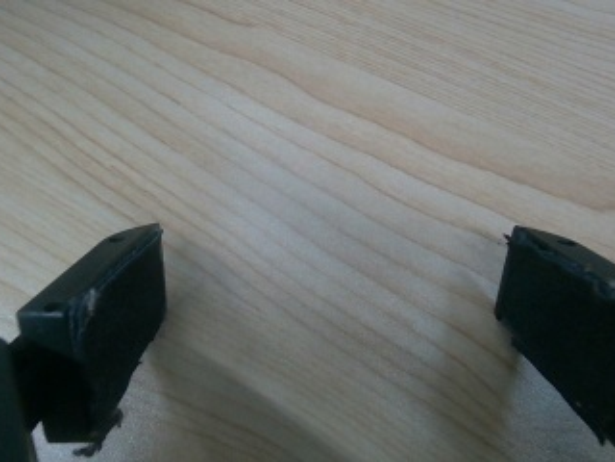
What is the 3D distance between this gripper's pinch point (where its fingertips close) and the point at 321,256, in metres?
0.025

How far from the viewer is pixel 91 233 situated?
140 millimetres

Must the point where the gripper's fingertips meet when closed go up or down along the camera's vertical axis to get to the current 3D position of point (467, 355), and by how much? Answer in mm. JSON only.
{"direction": "down", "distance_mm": 29}

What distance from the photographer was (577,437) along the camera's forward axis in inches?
4.83

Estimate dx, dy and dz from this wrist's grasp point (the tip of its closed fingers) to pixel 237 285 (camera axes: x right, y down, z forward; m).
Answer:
(-0.026, 0.009, 0.021)

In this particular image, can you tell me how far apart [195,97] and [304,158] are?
5.0cm

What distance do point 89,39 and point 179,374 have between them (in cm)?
14.1

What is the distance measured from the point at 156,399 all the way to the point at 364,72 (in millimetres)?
138

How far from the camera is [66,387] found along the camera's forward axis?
0.230ft

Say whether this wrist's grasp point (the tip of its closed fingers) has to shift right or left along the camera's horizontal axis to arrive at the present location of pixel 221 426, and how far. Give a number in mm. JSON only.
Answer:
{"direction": "left", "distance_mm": 29}

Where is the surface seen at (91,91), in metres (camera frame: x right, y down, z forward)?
(-0.085, -0.055, 0.159)

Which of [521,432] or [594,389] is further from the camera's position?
[521,432]

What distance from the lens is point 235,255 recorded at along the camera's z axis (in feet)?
0.449

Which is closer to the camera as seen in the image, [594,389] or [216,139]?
[594,389]

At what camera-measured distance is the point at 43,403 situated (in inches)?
2.74

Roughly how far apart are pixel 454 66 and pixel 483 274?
0.084m

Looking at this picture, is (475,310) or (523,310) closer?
(523,310)

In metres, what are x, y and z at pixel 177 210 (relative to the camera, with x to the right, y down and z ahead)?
(-0.045, -0.007, 0.142)

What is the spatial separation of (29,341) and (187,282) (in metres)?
0.067

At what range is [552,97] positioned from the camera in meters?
0.162

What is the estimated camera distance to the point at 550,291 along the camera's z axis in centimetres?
8.7

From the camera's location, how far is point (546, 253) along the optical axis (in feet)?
0.291

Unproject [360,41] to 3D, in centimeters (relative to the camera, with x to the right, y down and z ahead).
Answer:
(2.1, -7.7, 17.1)

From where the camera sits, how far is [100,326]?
74mm
